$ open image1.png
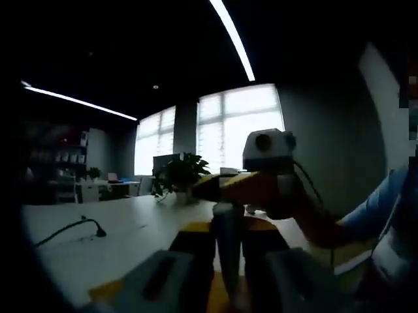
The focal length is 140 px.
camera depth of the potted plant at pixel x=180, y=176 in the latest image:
3 feet
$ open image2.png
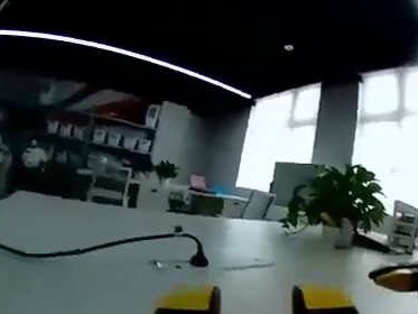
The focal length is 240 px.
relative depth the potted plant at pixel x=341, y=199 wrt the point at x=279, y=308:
2 feet
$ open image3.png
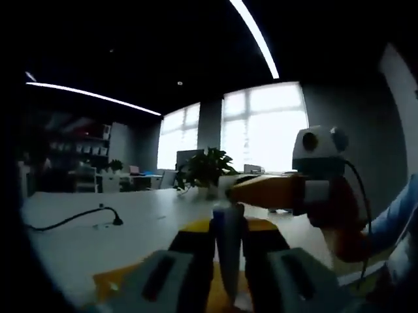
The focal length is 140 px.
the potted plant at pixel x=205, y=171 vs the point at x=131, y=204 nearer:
the point at x=131, y=204
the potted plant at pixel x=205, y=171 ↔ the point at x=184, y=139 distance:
9 feet
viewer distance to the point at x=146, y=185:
9 feet
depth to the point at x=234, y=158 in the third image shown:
9 feet
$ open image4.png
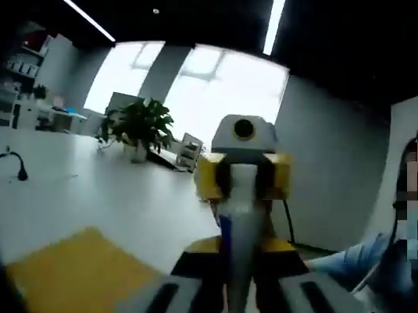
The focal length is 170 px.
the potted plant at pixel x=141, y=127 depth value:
3 feet
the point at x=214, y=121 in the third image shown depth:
10 feet
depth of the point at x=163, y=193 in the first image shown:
3 feet
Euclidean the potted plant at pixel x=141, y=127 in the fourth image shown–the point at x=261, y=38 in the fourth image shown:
8 feet
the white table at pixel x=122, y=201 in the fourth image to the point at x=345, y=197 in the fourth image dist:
9 feet
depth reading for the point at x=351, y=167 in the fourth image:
6 feet
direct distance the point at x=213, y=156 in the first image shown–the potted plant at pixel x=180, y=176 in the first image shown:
6 feet
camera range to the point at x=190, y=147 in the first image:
9 feet
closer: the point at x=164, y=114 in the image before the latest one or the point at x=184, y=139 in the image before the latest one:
the point at x=184, y=139 in the image before the latest one
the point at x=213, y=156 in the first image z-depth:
9 feet
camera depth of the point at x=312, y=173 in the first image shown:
6 feet
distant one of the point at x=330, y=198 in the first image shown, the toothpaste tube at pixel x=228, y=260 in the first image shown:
the point at x=330, y=198 in the first image shown
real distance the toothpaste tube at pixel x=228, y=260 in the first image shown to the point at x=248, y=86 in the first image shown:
10 feet
